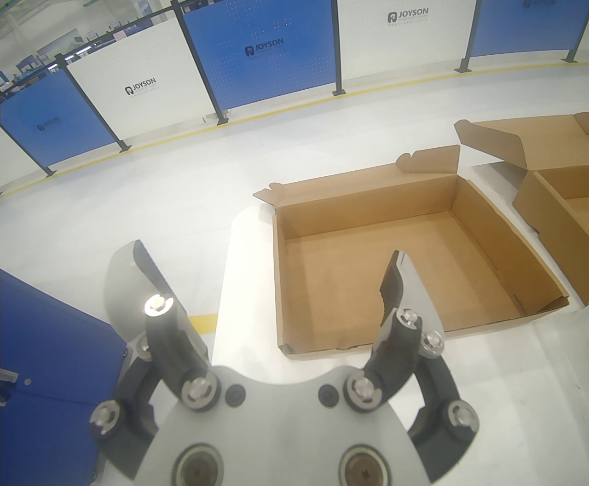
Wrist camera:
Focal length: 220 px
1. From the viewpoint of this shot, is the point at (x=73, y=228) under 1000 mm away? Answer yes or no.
No
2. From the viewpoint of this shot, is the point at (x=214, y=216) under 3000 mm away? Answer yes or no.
Yes
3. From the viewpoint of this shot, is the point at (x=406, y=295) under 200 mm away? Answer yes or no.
Yes
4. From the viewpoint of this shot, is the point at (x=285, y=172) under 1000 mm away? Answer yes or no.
No
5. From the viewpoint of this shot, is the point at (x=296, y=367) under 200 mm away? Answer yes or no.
No
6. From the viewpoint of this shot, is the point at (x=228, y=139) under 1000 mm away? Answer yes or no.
No
